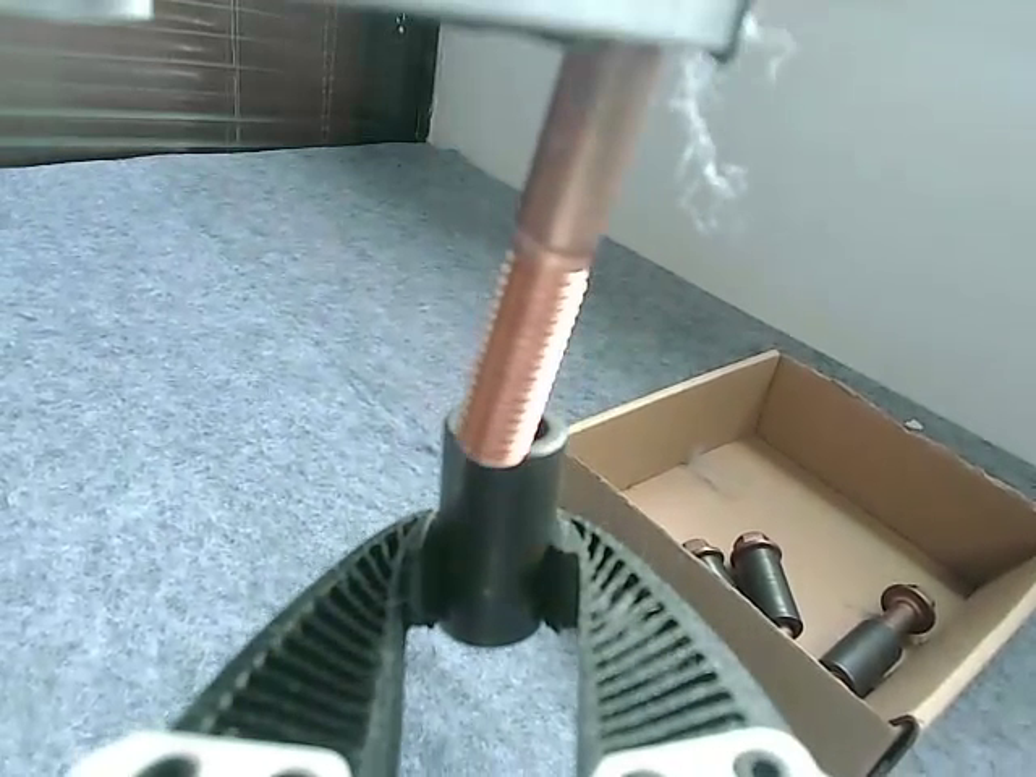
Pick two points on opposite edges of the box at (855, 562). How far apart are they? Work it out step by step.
Physical size ≈ 15.5 cm
Endpoints: (680, 386), (969, 678)
Size in the image = sqrt((969 - 680)^2 + (678 - 386)^2) = 411 px
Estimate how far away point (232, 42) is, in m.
0.65
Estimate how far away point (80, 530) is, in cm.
26.7
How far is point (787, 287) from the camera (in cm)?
50.8
